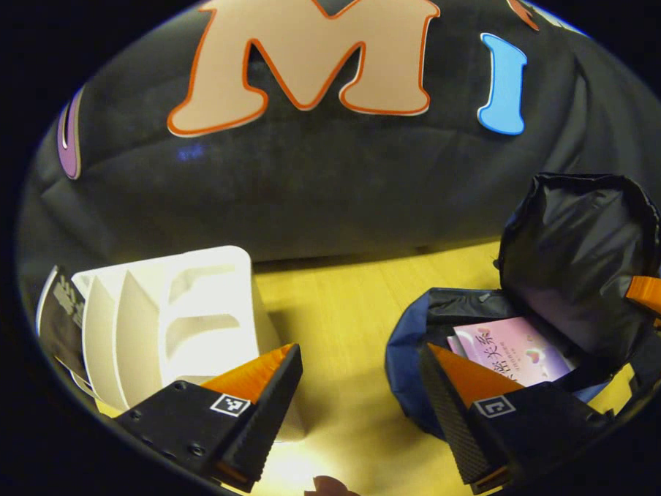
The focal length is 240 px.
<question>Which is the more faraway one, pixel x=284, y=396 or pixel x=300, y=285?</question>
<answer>pixel x=300, y=285</answer>
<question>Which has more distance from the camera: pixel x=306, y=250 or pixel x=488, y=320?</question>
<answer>pixel x=306, y=250</answer>
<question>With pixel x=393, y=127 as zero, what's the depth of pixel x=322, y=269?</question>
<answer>7.8 in</answer>
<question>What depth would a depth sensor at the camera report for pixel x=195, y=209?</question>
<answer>12.2 in</answer>
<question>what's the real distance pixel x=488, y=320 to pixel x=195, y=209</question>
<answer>19.2 in</answer>
